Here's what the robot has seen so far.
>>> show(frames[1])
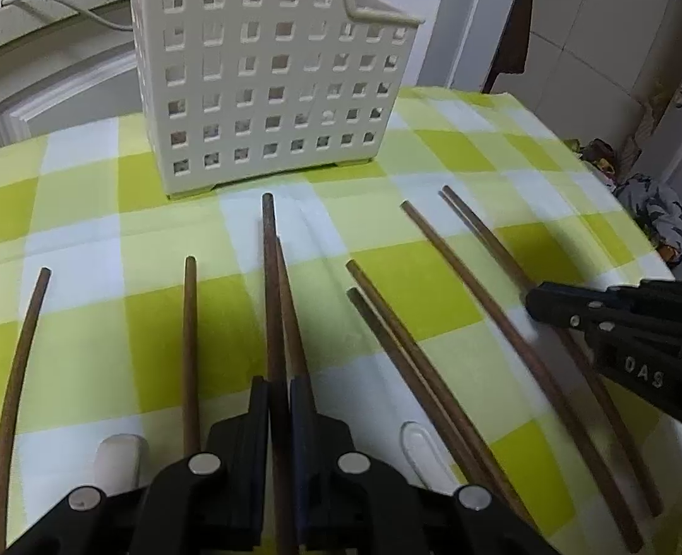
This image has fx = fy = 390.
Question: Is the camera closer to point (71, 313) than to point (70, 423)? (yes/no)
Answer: no

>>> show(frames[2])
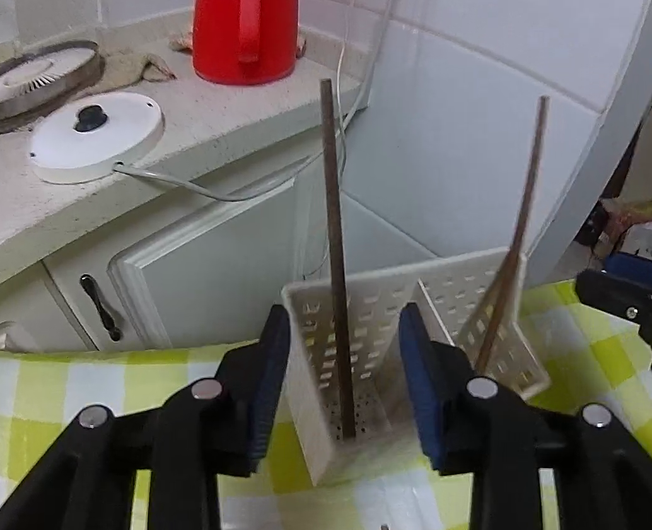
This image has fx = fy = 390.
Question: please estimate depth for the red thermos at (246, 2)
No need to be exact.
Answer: roughly 33 centimeters

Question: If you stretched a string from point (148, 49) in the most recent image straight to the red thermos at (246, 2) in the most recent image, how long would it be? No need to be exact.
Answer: roughly 27 centimeters

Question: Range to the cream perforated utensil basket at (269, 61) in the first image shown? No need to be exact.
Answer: roughly 16 centimeters

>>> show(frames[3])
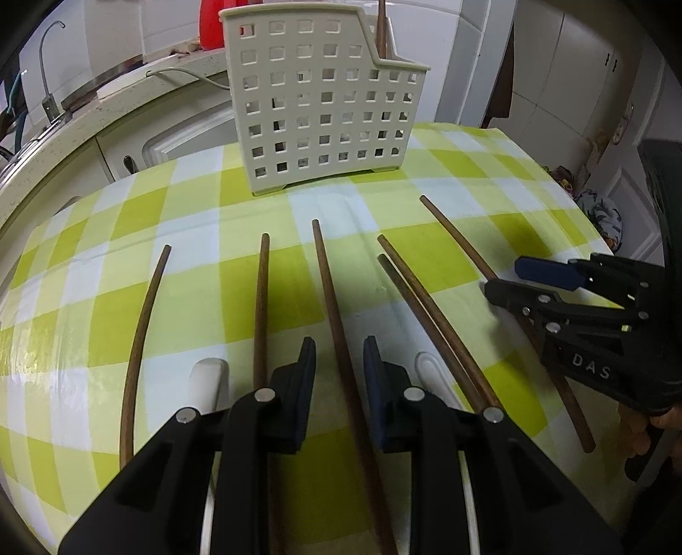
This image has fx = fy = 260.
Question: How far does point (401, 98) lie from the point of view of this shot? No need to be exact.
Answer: roughly 16 centimeters

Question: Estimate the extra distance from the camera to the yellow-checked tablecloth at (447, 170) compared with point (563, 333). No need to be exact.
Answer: roughly 16 centimeters

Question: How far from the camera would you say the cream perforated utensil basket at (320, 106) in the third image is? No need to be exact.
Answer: roughly 15 centimeters

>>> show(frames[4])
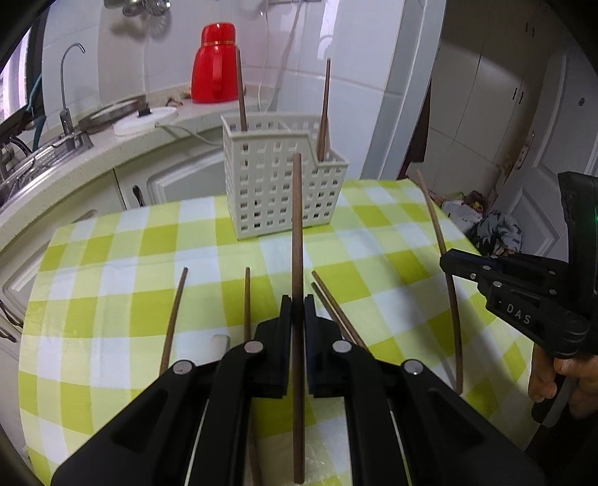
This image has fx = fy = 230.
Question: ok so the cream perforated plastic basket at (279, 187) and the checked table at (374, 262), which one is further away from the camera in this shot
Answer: the checked table

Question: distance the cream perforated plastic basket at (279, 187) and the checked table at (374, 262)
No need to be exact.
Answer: roughly 16 centimeters

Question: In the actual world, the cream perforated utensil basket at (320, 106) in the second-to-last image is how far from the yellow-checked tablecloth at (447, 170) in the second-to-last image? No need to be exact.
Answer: roughly 16 centimeters

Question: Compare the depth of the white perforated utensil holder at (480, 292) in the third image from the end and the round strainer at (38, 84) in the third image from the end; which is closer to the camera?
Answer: the white perforated utensil holder

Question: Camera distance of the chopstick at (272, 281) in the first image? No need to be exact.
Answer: roughly 18 centimeters

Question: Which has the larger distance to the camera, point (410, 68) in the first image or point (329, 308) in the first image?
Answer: point (410, 68) in the first image

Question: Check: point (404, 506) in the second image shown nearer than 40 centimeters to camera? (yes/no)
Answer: yes

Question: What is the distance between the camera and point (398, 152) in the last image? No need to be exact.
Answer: roughly 62 centimeters

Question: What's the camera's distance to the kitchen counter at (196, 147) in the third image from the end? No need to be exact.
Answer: roughly 35 centimeters

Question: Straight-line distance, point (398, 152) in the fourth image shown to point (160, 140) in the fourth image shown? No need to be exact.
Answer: roughly 64 centimeters

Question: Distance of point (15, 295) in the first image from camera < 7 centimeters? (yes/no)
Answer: no

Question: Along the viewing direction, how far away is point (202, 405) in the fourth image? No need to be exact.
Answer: roughly 6 centimeters

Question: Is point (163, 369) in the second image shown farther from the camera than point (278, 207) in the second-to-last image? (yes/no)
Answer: yes

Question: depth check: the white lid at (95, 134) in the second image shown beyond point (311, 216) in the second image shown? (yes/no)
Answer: no

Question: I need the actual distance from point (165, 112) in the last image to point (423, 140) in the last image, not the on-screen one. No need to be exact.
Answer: roughly 77 centimeters

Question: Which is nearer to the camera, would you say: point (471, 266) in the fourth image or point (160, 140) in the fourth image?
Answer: point (471, 266) in the fourth image

